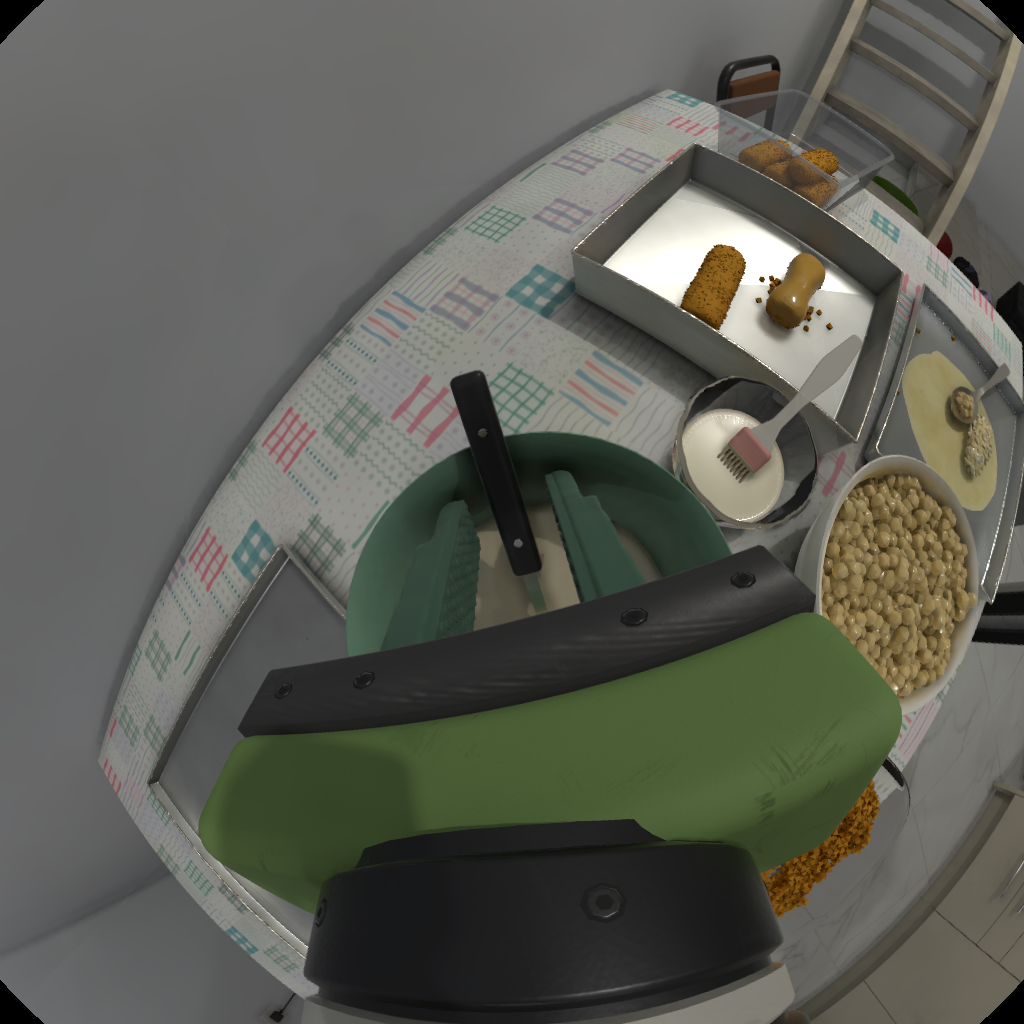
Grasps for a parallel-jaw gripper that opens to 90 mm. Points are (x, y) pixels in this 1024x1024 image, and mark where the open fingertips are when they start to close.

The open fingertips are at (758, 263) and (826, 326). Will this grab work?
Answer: Yes

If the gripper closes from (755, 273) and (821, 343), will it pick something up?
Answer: Yes

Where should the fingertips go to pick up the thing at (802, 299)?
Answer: [[768, 278], [816, 312]]

